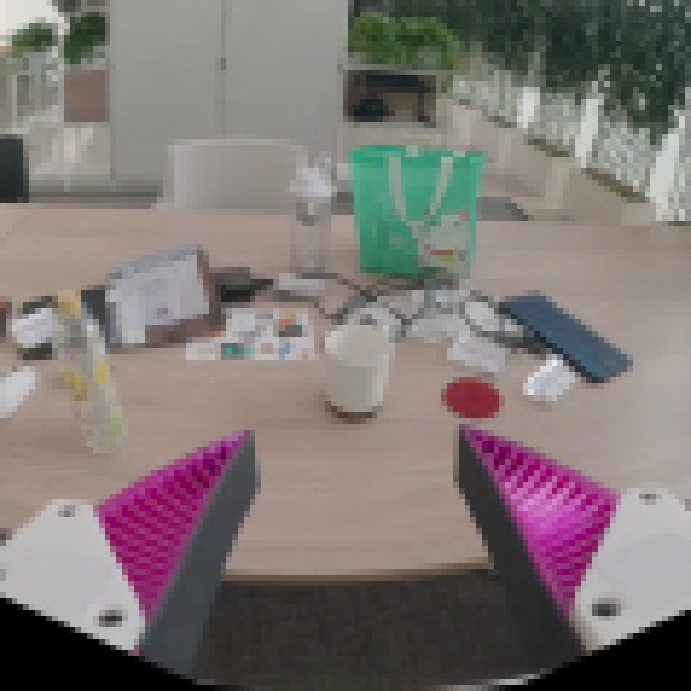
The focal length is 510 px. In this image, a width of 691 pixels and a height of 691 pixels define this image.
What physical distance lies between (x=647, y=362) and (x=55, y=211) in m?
1.483

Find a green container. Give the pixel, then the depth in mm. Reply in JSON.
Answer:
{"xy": [409, 206], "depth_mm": 959}

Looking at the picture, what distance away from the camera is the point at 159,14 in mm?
2536

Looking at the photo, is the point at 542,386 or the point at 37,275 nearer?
the point at 542,386

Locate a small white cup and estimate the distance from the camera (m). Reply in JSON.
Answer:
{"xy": [362, 362], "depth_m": 0.643}

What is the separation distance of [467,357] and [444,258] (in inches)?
10.56

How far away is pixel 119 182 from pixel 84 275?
2567 mm

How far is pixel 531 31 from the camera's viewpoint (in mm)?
3582

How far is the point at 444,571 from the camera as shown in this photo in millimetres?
520

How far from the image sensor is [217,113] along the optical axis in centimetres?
294.4

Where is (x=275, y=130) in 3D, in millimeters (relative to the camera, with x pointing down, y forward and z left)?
(-1366, 3046, 461)

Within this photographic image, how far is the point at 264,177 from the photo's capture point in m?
1.335

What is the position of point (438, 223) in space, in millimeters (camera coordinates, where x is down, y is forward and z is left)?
(-237, 969, -184)

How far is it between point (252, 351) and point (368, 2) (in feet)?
25.065

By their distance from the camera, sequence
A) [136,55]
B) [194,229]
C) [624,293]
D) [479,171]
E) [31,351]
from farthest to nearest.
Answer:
[136,55]
[194,229]
[624,293]
[479,171]
[31,351]

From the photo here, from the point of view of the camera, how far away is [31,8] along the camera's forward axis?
403.4cm

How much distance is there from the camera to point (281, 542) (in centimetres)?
53.0

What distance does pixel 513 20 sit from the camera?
371.4cm

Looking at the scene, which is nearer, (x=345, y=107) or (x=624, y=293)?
(x=624, y=293)
